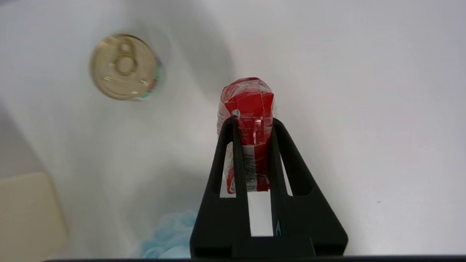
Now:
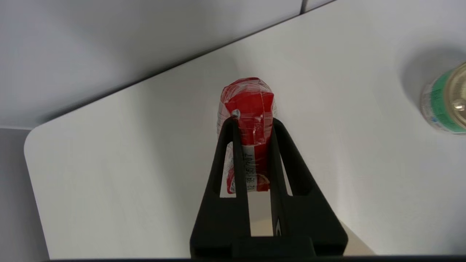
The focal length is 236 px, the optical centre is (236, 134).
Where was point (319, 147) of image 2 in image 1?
[35, 122]
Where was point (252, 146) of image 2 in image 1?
moved
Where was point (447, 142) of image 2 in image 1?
[135, 109]
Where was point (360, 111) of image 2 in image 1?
[68, 88]
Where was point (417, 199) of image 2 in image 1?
[114, 159]
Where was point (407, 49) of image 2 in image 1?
[104, 32]
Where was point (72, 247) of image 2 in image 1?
out of view
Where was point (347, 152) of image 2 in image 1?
[59, 124]
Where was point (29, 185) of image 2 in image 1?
out of view
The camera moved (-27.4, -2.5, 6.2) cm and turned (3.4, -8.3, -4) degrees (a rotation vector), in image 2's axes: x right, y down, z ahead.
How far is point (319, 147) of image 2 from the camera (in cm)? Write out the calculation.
Same point in image 1: (35, 122)
Lens distortion: small
With the camera's turn undone = (35, 122) rotated by (-3.4, 8.3, 4) degrees = (89, 125)
Shift in x = 89 - 319 = -230 px
Pixels from centre = 89 - 236 = -147 px
Depth = (focal length * move right - pixels from centre * move ahead) / shift = (236 * (-27.4) - (-147) * 6.2) / (-230) = (-6466.4 - (-911.4)) / (-230) = -5555 / (-230) = 24.2 cm
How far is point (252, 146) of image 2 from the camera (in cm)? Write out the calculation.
Same point in image 1: it moved, so can't triangulate
Estimated depth ~ 11.3 cm
